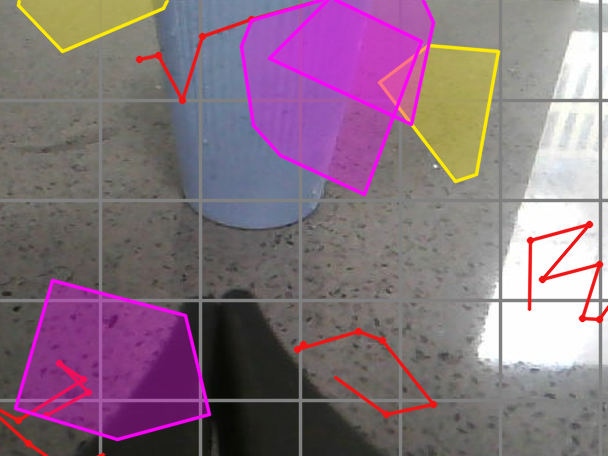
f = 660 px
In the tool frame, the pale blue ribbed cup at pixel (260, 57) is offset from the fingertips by 1 centimetre right, 3 centimetres up and 10 centimetres forward.
